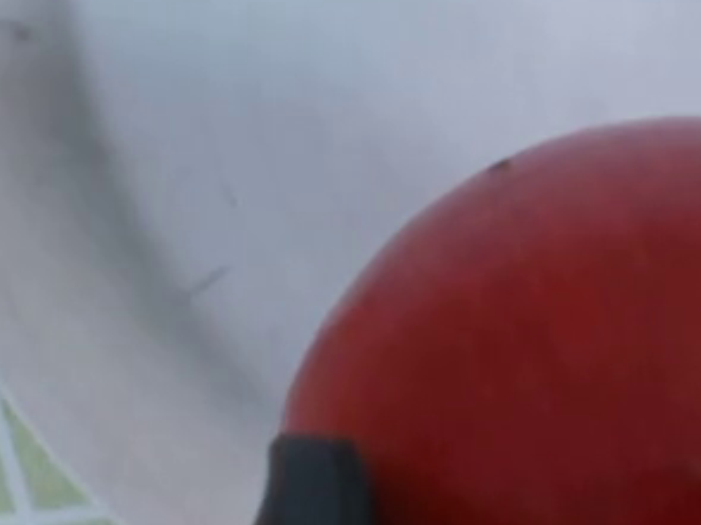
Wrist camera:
how far away is the spot at <321, 110> from the camera in this shot
Report lengths in inches. Tell me briefly. About 7.4 in.
What's the as-the-crow-flies distance from the spot at <255, 438> to the spot at <398, 81>? Report lengths in inches. Tell me briefly. That's roughly 2.2 in.
Tell me the distance from the camera to the spot at <507, 153>. Report lengths in inches. Tell me briefly. It's about 7.4 in away.
